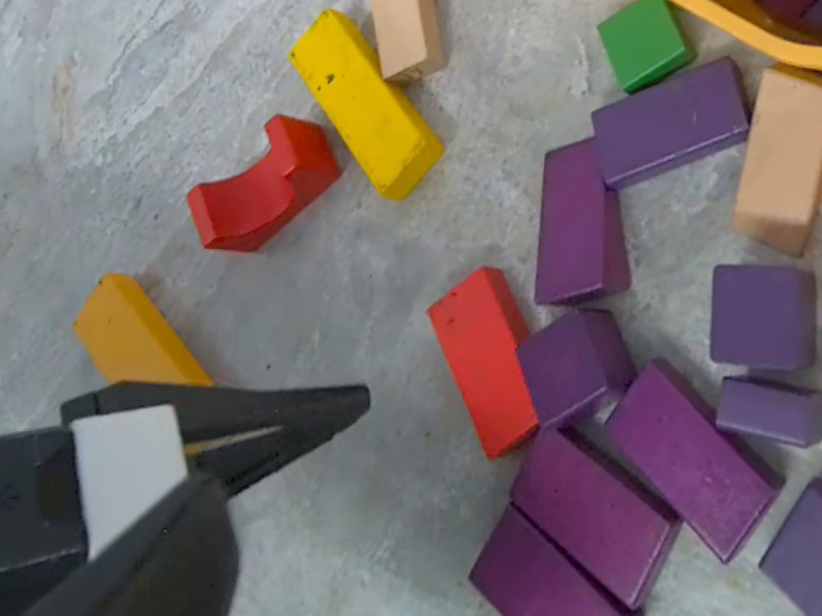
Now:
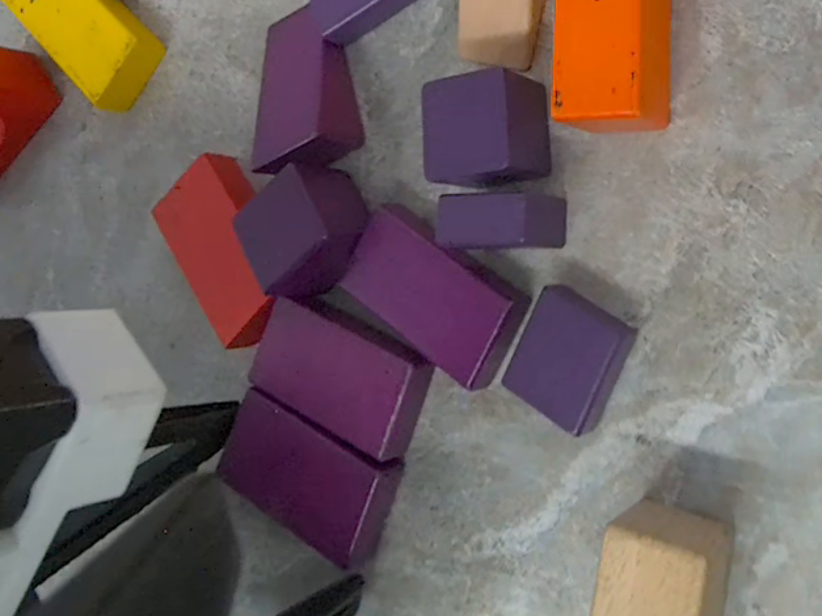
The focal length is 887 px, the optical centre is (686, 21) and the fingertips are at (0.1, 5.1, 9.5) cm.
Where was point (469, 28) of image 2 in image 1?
[748, 204]
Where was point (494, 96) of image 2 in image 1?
[788, 295]
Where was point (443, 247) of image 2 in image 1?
[719, 425]
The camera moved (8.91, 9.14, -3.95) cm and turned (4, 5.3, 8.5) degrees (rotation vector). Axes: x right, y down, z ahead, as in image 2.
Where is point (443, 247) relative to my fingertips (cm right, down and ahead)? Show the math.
Same point in image 1: (719, 425)
Lens distortion: small
Without the rotation = (719, 425) rotated by (-4, -5.3, -8.5) degrees = (703, 497)
Parallax in x = 703 − 443 = 260 px
Pixels from centre = 703 − 686 = 17 px
Depth = (focal length × move right − pixels from centre × move ahead) ÷ parallax = (887 × 8.91 − 17 × (-3.95)) ÷ 260 = (7903.17 − (-67.15)) ÷ 260 = 7970.32 ÷ 260 = 30.7 cm
Right of the camera ≈ -8.4 cm
Down from the camera ≈ 7.3 cm
From the fingertips = (right, down, depth) − fingertips = (-8.4, 7.3, 30.7) − (0.1, 5.1, 9.5) = (-8.5, 2.2, 21.2) cm
Between the fingers? no
